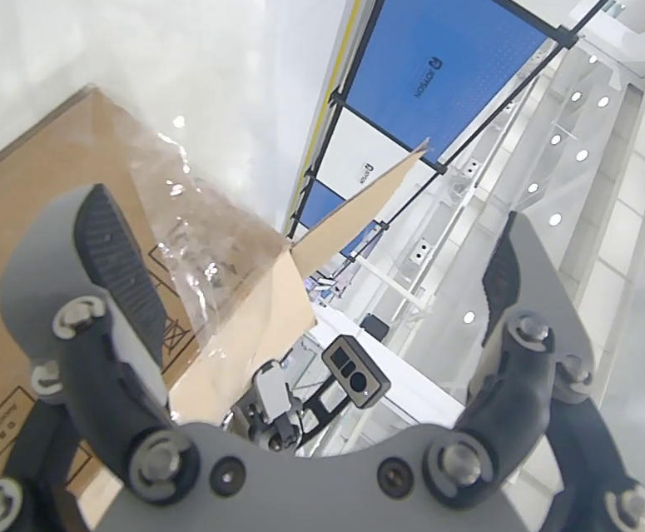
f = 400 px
Depth reading at the surface at <11, 405>? [metres]
0.19 m
Can you see whether the surface at <320, 84> or the surface at <310, 22> is farther from the camera?
the surface at <320, 84>
How far is the surface at <157, 3> from me, looking through this camera? [metres]
0.22 m
Determine whether the surface at <505, 19> is positioned at a distance of less than 1 m from the camera. Answer yes or no.
no
